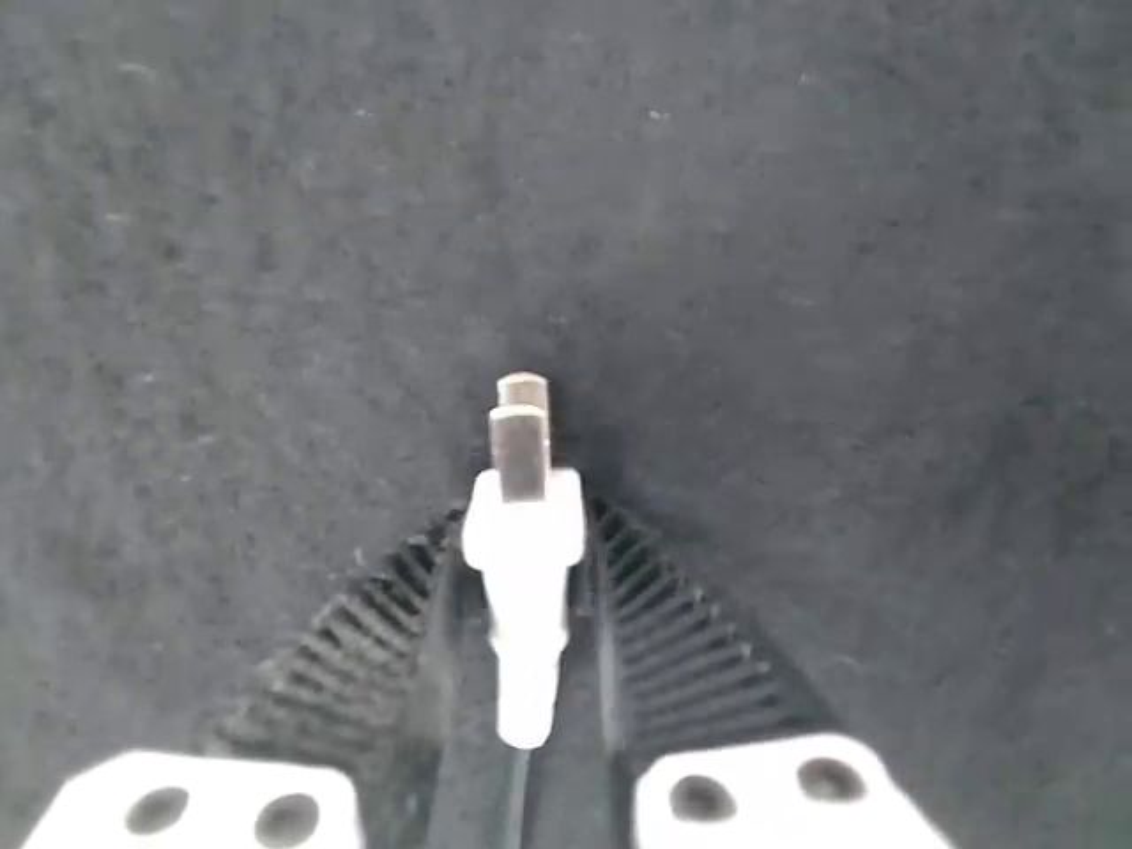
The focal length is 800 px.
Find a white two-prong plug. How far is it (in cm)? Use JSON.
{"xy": [522, 513], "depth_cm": 10.5}
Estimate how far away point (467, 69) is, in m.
0.096
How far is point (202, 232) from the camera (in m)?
0.102
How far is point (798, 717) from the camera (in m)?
0.085
